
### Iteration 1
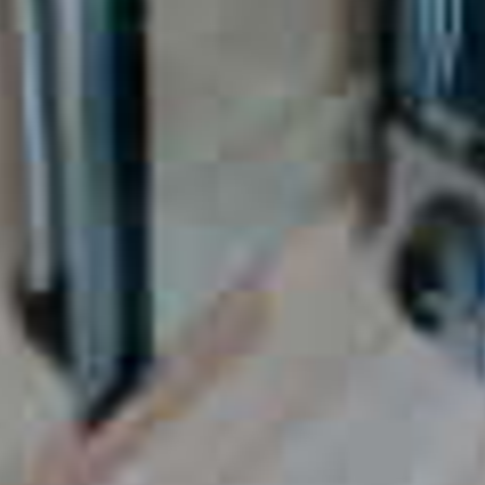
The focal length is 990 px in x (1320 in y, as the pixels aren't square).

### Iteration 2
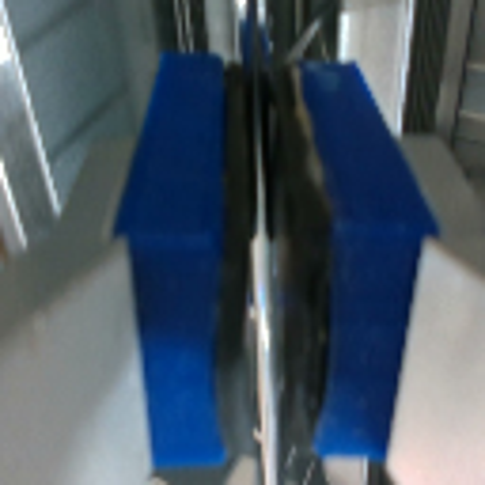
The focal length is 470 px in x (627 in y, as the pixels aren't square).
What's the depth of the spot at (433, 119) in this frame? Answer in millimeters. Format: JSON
{"value_mm": 276}
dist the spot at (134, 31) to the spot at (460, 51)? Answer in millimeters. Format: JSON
{"value_mm": 188}
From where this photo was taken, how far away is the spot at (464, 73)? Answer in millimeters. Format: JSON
{"value_mm": 274}
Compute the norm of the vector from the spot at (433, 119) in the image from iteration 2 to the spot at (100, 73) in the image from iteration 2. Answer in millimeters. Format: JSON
{"value_mm": 203}
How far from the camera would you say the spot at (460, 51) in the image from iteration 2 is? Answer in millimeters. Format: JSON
{"value_mm": 261}
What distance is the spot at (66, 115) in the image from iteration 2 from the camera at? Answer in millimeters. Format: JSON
{"value_mm": 135}
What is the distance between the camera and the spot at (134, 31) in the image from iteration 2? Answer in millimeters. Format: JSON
{"value_mm": 161}
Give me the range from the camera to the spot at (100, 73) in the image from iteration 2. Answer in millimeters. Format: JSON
{"value_mm": 147}
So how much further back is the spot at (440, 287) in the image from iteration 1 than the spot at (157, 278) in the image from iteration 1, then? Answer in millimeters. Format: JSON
{"value_mm": 85}
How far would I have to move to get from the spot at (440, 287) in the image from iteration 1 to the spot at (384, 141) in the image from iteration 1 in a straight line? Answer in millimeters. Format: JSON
{"value_mm": 58}
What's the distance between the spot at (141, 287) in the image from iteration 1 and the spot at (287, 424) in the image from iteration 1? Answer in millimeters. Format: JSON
{"value_mm": 165}
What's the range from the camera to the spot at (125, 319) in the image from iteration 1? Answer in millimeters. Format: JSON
{"value_mm": 316}
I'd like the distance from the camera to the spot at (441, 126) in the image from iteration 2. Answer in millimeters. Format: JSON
{"value_mm": 277}
